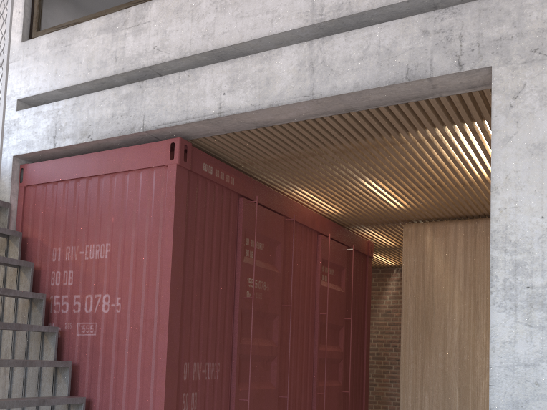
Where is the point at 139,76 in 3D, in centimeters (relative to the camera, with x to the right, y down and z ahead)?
(-117, -110, 564)

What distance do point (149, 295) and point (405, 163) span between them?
264 centimetres

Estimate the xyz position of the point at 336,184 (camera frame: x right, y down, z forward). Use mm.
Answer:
(661, -200, 6754)

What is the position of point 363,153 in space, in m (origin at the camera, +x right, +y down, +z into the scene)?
(0.80, -0.45, 5.81)

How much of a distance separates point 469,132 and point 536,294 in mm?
1972

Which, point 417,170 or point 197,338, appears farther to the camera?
point 417,170

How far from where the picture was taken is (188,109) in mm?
5132

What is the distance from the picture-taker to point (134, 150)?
545 centimetres

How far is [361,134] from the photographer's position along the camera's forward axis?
5363 millimetres

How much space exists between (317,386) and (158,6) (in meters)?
4.44

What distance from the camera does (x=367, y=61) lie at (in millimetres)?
4482

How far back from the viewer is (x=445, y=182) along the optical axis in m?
6.50

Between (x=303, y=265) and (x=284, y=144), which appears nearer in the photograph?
(x=284, y=144)

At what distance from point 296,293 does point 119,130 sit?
2790 mm

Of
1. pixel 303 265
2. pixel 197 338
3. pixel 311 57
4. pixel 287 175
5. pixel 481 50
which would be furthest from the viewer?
pixel 303 265

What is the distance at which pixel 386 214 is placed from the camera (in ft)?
26.2

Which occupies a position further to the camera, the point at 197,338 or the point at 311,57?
the point at 197,338

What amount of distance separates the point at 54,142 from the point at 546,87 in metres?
4.07

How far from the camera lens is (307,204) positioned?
7.55m

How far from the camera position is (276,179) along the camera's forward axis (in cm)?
662

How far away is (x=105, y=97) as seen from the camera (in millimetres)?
5609

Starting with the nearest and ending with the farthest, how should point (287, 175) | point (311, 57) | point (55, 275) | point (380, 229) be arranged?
point (311, 57) → point (55, 275) → point (287, 175) → point (380, 229)

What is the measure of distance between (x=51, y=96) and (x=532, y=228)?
447 cm
